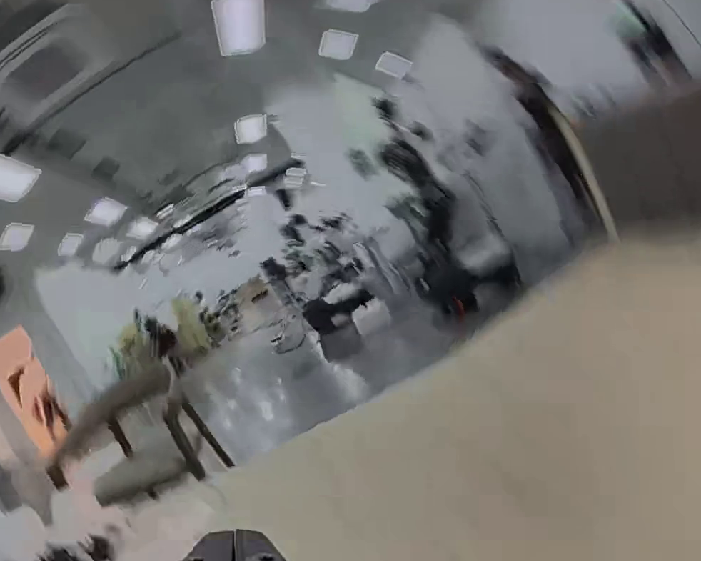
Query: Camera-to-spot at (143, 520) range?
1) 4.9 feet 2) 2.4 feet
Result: 2
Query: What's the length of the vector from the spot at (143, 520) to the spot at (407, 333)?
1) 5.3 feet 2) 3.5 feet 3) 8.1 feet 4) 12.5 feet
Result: 3
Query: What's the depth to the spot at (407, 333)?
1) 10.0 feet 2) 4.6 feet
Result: 1
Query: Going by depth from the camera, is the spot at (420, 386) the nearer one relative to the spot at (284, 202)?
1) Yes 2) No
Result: 1
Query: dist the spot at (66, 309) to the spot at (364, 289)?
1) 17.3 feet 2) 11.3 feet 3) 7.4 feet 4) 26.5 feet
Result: 1
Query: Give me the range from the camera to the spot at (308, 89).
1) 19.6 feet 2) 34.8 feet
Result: 1
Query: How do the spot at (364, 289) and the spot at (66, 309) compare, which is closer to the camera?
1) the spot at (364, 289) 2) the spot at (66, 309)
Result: 1
